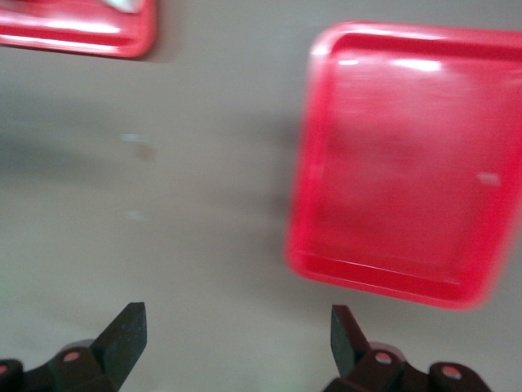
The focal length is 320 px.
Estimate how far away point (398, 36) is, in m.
0.338
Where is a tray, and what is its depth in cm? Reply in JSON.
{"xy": [400, 159], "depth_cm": 39.9}
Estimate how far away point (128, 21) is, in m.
0.418
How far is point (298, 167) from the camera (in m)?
0.436
